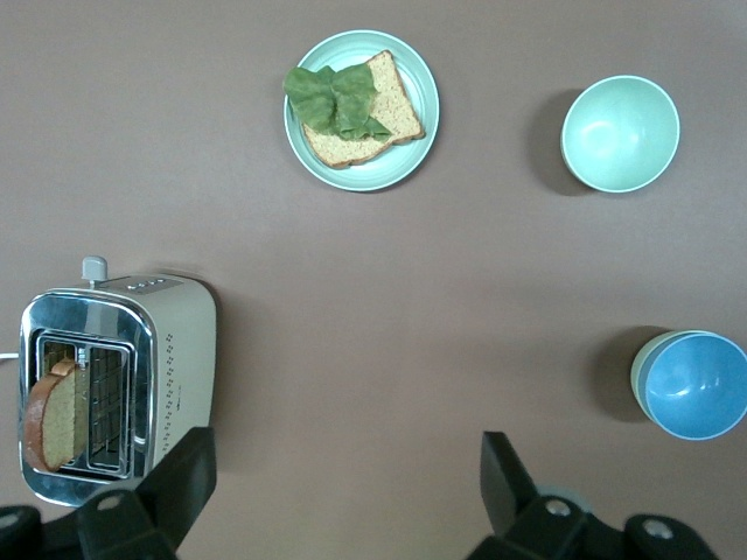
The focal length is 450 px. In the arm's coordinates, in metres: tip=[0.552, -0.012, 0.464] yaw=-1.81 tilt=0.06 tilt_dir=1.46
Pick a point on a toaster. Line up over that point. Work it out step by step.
Toaster: pixel (138, 331)
Going straight down, the gripper lands at: (391, 297)
Offset right in the image ≈ -0.261 m
Offset up in the image ≈ -0.010 m
Image right, in the arm's axes = (cos(yaw), sin(yaw)) = (cos(-1.81), sin(-1.81)) = (-0.237, -0.972)
Image up, in the arm's axes = (-sin(yaw), cos(yaw)) = (0.972, -0.237)
Move = offset right · image right + offset up · image up = -0.261 · (-0.237, -0.972) + (-0.010) · (0.972, -0.237) = (0.052, 0.256) m
New position = tip + move = (0.552, -0.012) + (0.052, 0.256) = (0.604, 0.244) m
Length of the move = √(0.052² + 0.256²) = 0.261 m
Lined up to begin with (within 0.02 m)? 0.261 ≥ 0.02, so no
